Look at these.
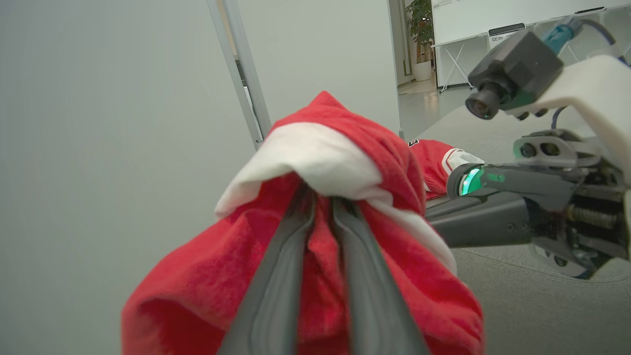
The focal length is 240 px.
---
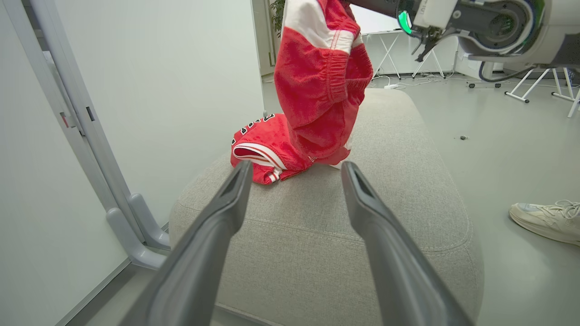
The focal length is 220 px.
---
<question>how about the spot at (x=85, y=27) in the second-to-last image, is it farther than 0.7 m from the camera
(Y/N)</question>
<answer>N.</answer>
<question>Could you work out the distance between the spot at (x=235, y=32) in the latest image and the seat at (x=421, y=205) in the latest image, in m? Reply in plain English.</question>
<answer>Estimated: 1.096 m.</answer>
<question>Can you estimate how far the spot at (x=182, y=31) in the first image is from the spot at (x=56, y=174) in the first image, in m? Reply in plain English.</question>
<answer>It's about 0.409 m.</answer>
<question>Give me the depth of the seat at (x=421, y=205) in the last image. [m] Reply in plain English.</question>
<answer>Around 0.324 m.</answer>
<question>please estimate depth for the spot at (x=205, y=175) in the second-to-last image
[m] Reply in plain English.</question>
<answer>I'd estimate 0.643 m.</answer>
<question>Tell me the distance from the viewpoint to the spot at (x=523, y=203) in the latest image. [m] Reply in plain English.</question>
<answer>Its depth is about 0.700 m.</answer>
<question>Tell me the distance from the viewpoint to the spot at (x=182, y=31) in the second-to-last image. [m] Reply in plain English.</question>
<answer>0.570 m or so.</answer>
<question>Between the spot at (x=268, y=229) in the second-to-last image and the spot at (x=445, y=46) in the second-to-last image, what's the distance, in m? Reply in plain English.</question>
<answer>The distance is about 4.036 m.</answer>
